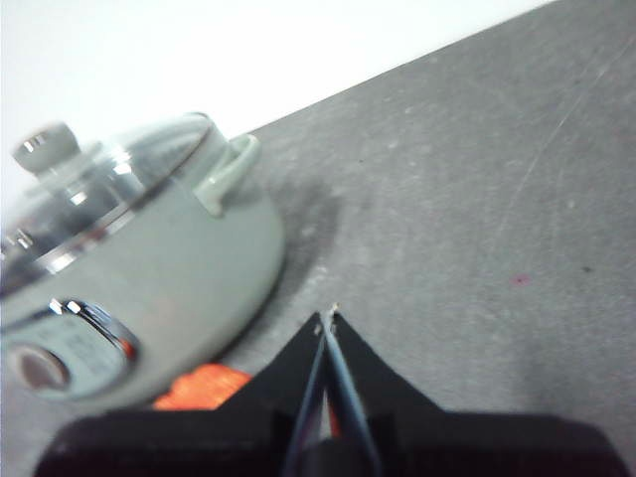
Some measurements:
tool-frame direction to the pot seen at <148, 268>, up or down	Down.
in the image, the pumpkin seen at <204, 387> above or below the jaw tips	Below.
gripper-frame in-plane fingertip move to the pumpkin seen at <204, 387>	Left 7 centimetres / down 10 centimetres.
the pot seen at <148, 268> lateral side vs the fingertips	Left.
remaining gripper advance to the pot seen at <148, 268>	15 centimetres.
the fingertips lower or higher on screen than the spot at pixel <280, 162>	Lower.
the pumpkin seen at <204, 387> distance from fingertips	15 centimetres.
